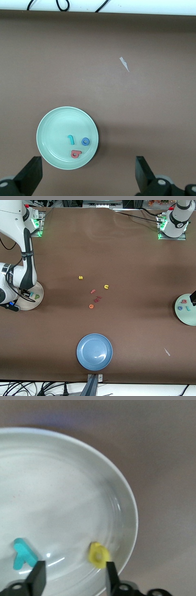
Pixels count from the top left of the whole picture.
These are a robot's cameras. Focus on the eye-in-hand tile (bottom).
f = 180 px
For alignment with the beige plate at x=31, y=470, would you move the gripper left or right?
left
